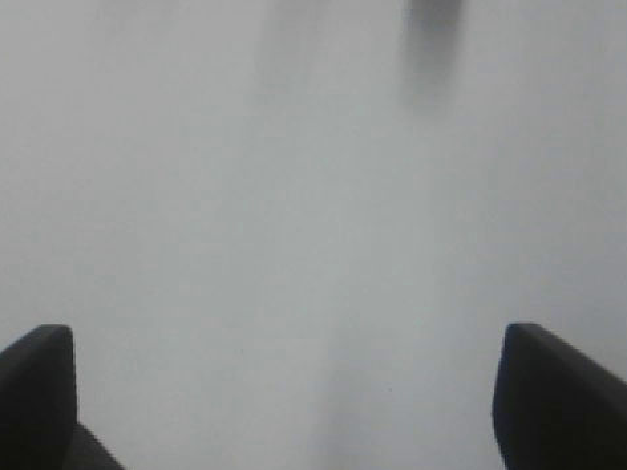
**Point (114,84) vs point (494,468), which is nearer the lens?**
point (494,468)

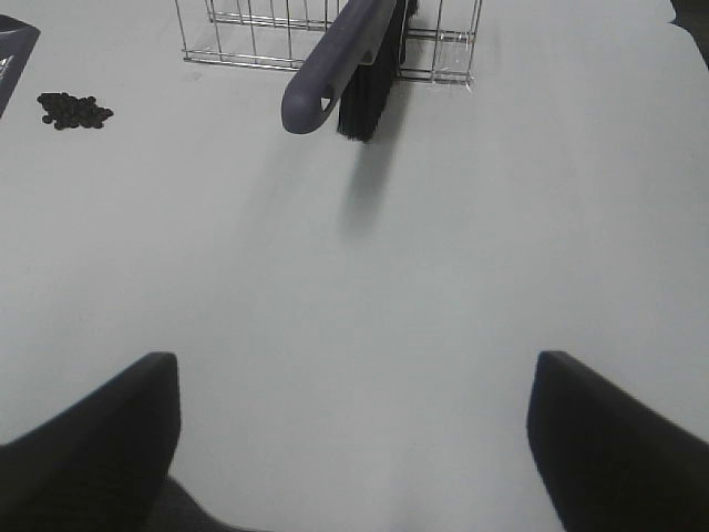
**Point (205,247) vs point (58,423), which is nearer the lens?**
point (58,423)

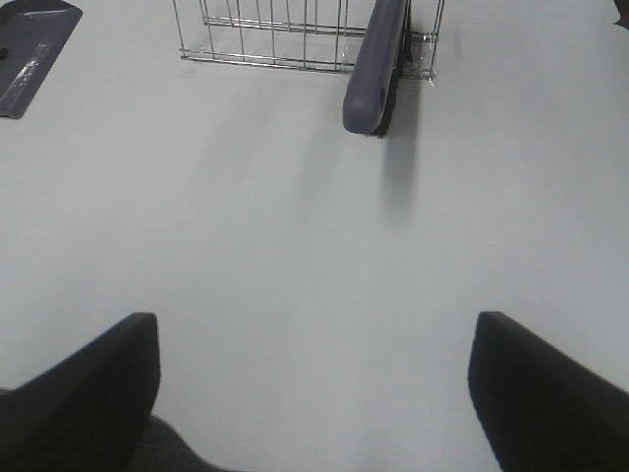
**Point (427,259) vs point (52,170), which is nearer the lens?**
point (427,259)

